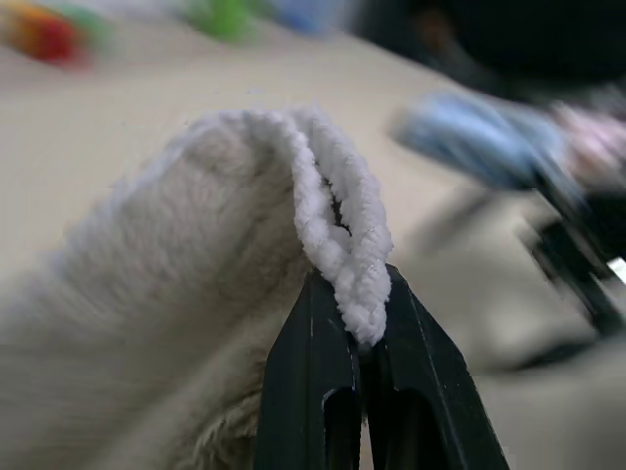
As for pixel <279, 362> and pixel <403, 148>, the farther away is pixel <403, 148>.
Pixel <430, 119> has a depth from the camera of 42.7 cm.
The distance between the camera and pixel <384, 274> comes out to 7.3 cm.
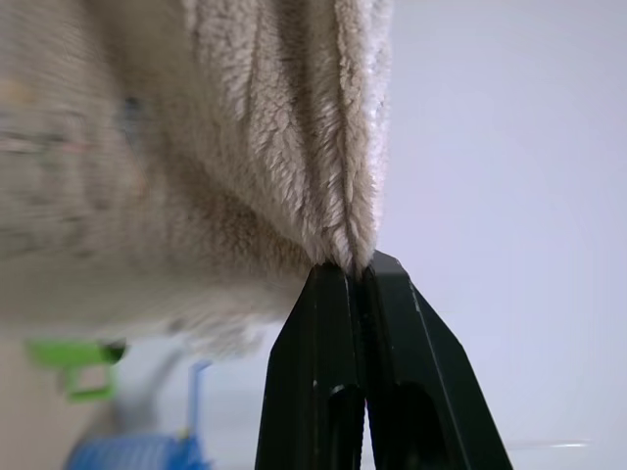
As for pixel <257, 128> and pixel <218, 204>, the farther away is pixel <218, 204>.
Pixel <351, 85> has a depth from the camera of 7.3 cm.
The distance between the camera and pixel <258, 16> comes out to 8.1 cm.
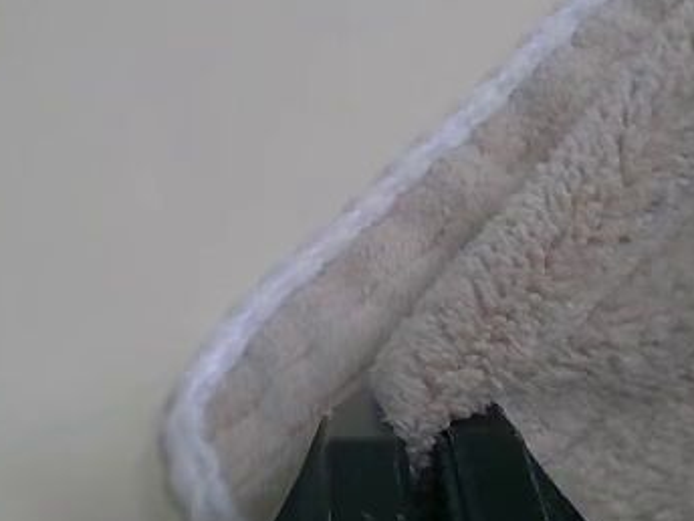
As for pixel <547, 441> and pixel <374, 475>, the farther away is pixel <547, 441>.
Pixel <551, 213> has a depth from the camera of 9.8 cm.
The distance between the camera and pixel <414, 392> comes out to 8.0 cm.
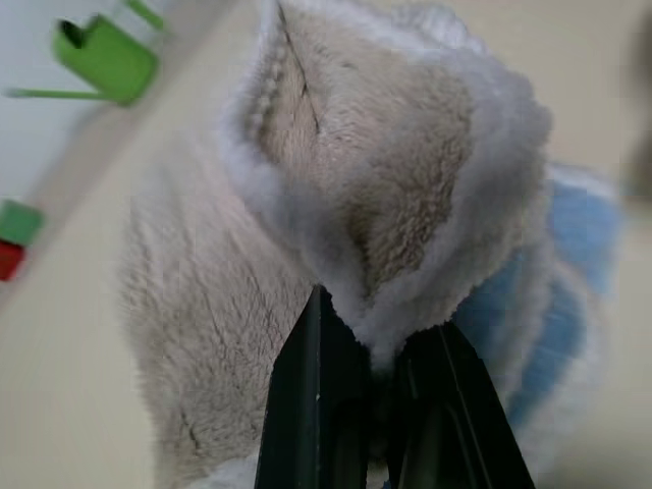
As for pixel <371, 327> and pixel <238, 436>, the farther away is pixel <238, 436>.
Pixel <229, 369> has a depth from the camera of 9.4 cm.
The distance between the camera and pixel <268, 338> comes out to 9.3 cm.
